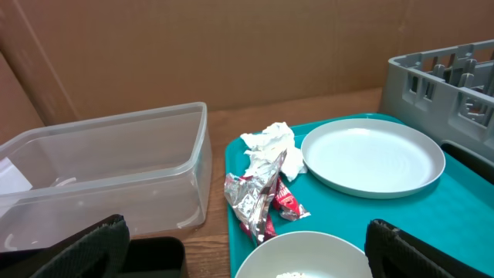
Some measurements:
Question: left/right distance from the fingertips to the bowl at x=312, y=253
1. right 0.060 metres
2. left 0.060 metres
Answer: 1

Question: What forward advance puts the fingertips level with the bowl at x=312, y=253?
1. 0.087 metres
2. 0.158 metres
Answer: 1

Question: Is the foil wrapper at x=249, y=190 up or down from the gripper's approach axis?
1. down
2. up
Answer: 1

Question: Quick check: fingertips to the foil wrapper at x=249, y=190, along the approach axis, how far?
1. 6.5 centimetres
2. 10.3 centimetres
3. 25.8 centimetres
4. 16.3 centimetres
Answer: 4

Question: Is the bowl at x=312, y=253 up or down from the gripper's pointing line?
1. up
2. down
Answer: 2

